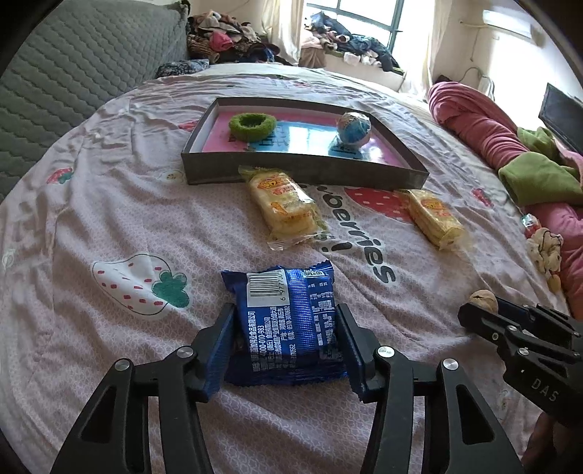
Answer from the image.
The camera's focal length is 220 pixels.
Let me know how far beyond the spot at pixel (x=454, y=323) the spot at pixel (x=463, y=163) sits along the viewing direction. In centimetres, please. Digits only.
26.6
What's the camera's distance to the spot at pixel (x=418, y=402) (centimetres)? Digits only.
9.5
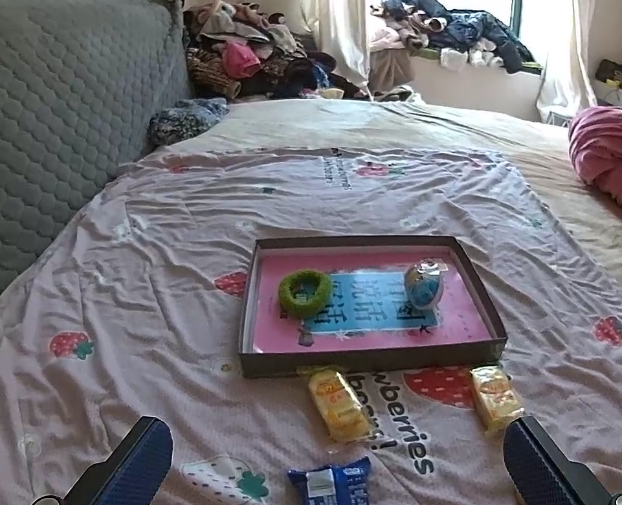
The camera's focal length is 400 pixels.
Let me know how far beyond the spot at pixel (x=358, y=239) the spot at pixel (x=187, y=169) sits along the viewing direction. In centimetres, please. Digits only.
32.1
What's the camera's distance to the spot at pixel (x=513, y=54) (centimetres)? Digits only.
246.6
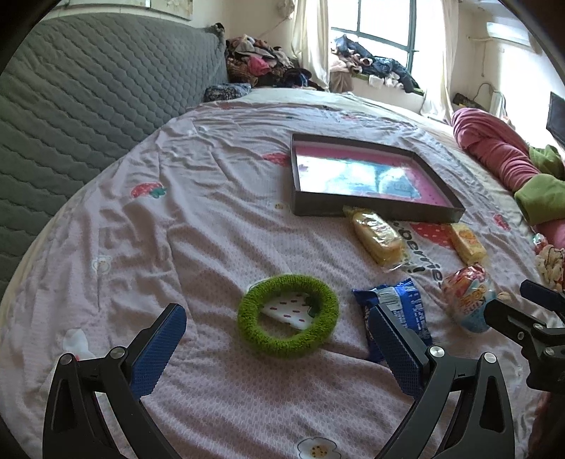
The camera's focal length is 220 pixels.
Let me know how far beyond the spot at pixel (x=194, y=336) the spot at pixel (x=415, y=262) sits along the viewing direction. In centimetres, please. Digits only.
6.8
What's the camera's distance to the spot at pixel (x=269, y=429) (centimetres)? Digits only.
10.8
